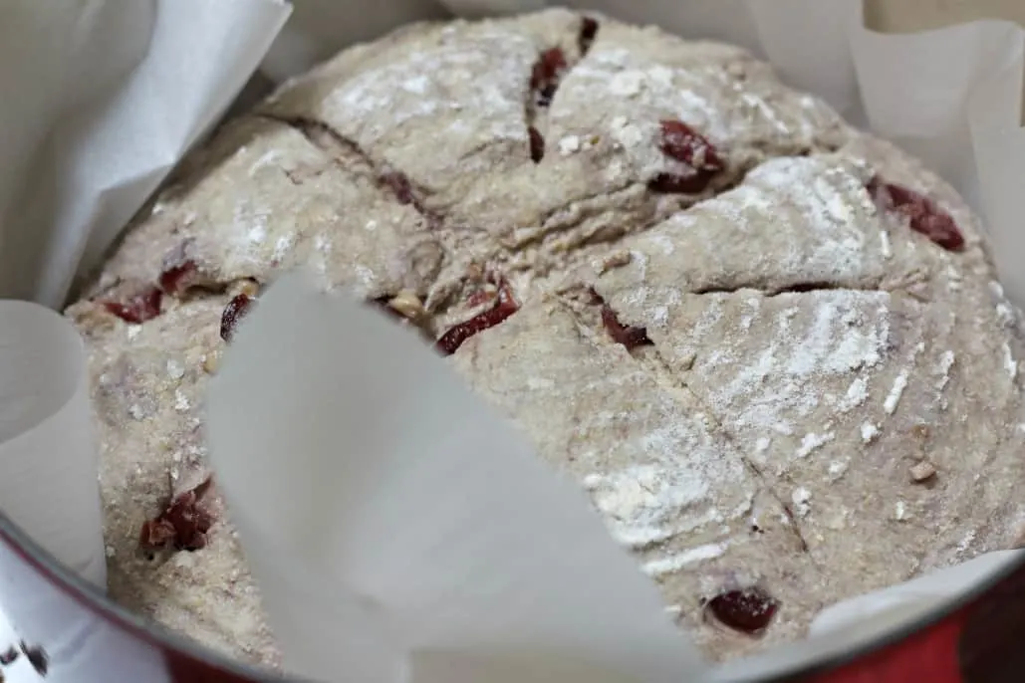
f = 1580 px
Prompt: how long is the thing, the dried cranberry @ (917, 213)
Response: 1.9 centimetres.

